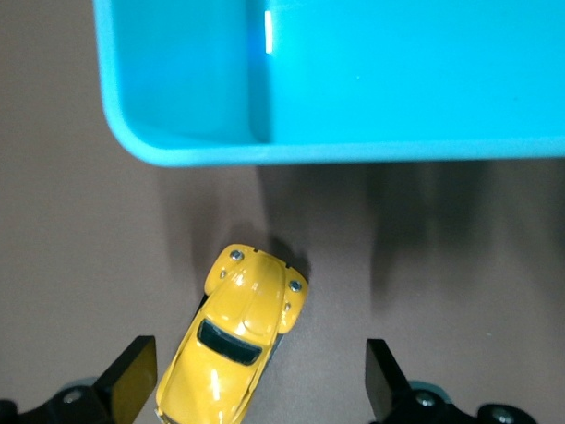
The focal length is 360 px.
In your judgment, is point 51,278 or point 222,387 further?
point 51,278

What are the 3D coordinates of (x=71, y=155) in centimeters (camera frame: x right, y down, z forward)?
(-11.3, -3.0, 19.2)

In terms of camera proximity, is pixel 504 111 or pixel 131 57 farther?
pixel 504 111

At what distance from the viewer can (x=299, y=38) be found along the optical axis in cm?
16.9

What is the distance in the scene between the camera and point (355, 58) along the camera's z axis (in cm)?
16.7

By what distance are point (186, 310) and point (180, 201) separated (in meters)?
0.059

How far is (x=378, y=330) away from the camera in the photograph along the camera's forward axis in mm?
181

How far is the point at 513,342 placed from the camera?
17.3 centimetres

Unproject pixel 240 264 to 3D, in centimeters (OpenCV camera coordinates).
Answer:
(-2.0, 2.5, 16.9)

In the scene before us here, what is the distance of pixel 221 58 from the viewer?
13.3 centimetres

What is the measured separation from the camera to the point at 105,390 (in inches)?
4.46

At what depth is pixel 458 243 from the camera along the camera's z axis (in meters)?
0.171

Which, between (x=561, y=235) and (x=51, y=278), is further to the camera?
(x=51, y=278)

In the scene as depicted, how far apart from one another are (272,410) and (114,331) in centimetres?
9.8

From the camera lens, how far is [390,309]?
179 mm

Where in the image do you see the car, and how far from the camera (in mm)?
(234, 351), 160 mm

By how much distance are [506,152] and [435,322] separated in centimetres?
12.6

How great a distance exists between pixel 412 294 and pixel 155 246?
0.135 m
